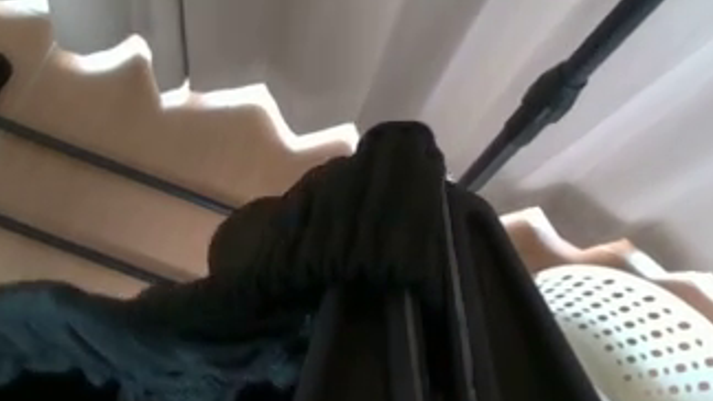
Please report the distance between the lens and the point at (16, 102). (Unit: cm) It's about 131 centimetres away.
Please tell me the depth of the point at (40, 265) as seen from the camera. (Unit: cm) Roughly 122 centimetres.
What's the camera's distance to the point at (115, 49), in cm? Approximately 135 centimetres.
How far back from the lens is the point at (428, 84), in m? Estimated at 1.08 metres.
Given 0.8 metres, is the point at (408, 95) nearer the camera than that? no
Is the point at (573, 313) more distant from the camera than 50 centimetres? yes
